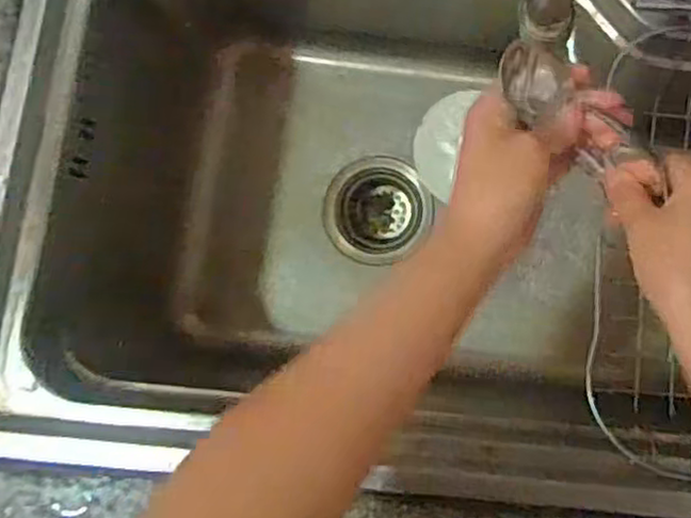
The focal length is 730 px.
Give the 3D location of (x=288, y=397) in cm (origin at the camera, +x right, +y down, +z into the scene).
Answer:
(-2.2, 6.4, 36.7)

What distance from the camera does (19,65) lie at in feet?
1.970

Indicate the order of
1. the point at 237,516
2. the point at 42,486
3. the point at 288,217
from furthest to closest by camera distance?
the point at 288,217 > the point at 42,486 > the point at 237,516

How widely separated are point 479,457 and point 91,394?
0.278 meters

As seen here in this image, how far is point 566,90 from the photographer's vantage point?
16.45 inches

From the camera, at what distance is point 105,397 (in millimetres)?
594

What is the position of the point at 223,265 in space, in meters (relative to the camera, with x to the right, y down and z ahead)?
(-0.115, 0.005, 0.815)

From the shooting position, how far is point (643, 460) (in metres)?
0.498

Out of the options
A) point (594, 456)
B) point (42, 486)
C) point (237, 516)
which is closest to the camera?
point (237, 516)

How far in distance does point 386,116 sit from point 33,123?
12.68 inches

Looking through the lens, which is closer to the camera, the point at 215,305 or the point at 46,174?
the point at 46,174

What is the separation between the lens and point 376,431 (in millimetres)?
375

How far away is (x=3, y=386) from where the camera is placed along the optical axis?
58.3 cm

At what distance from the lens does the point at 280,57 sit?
0.808 metres

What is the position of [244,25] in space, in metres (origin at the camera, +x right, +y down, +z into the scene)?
(-0.095, -0.237, 0.774)

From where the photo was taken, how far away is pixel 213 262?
2.649ft

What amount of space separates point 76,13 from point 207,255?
0.898 feet

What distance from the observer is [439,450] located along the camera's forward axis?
1.731 feet

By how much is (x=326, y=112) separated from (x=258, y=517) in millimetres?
507

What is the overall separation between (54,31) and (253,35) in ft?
0.733

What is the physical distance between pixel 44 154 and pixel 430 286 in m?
0.344

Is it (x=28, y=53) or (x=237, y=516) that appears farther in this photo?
(x=28, y=53)

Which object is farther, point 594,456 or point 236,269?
point 236,269
